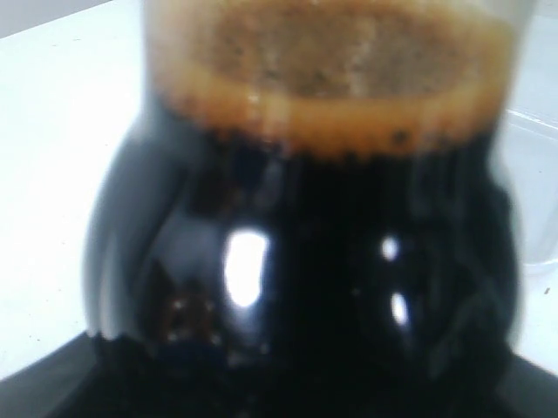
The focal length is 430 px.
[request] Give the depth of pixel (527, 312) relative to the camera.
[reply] 9.5 inches.
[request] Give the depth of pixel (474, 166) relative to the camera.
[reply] 13.5 inches.
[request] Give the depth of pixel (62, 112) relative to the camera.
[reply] 15.8 inches.
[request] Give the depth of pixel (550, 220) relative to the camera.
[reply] 11.6 inches.
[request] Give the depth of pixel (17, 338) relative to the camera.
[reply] 9.1 inches.
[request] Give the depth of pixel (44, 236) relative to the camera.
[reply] 11.4 inches.
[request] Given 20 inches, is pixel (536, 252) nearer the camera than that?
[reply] Yes.
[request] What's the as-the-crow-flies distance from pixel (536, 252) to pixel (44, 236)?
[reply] 12.6 inches.
